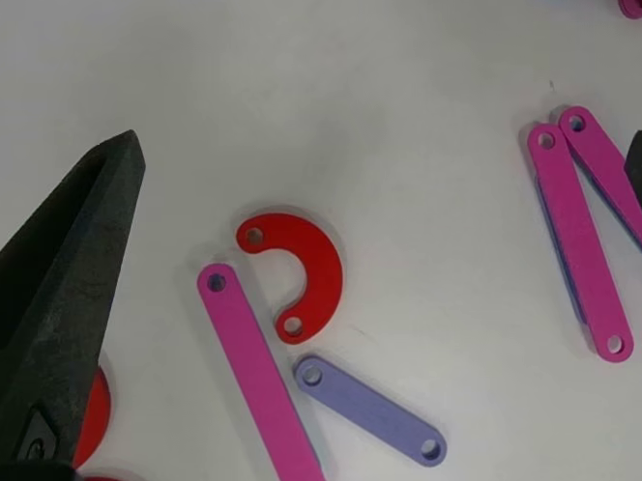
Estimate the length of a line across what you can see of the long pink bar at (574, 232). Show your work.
True span ≈ 13.0 cm
Opposite edges: (538, 125), (618, 361)
Span in pixels = sqrt((618 - 538)^2 + (361 - 125)^2) = 249 px
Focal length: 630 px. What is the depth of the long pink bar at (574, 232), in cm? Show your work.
Distance from the camera = focal length * true span / span in pixels = 630 * 13.0 / 249 = 32.9 cm
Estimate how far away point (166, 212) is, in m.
0.326
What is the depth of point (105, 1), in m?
0.338
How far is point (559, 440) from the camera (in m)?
0.325
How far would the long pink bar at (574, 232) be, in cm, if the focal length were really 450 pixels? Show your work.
Distance from the camera = focal length * true span / span in pixels = 450 * 13.0 / 249 = 23.5 cm
